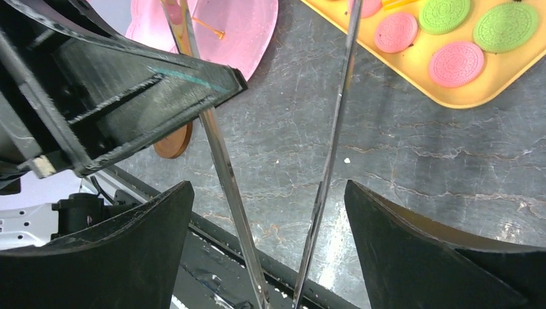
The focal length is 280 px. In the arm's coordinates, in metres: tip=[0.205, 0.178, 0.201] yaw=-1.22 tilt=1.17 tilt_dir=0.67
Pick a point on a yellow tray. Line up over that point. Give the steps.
Yellow tray: pixel (507, 64)
Going straight down, the gripper lands at: (373, 195)
Gap right in the picture: about 0.127 m
Gap up in the picture: about 0.111 m
Picture right, in the arm's axes = (cos(yaw), sin(yaw)) = (cos(-1.22), sin(-1.22)) = (0.344, -0.939)
Picture up, in the arm's axes = (-sin(yaw), cos(yaw)) = (0.939, 0.344)
Move = gap right * picture right + gap up * picture up = 0.127 * (0.344, -0.939) + 0.111 * (0.939, 0.344) = (0.148, -0.081) m
Target = tip + move = (0.205, 0.178) + (0.148, -0.081) = (0.353, 0.097) m
Distance to move = sqrt(0.148^2 + (-0.081)^2) = 0.169 m
Lined up before moving (within 0.02 m)? 0.169 >= 0.02, so no
